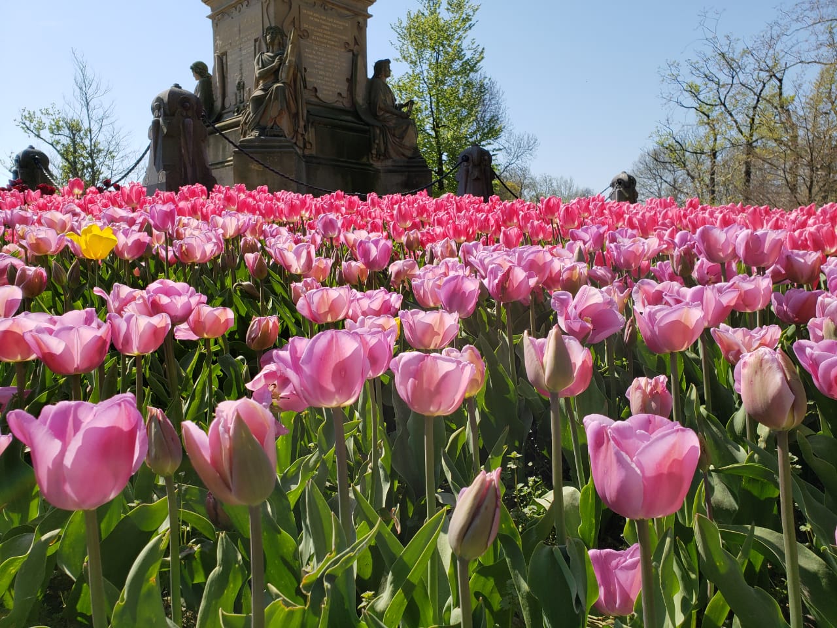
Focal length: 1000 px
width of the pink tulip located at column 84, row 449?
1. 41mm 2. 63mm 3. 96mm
2. 63mm

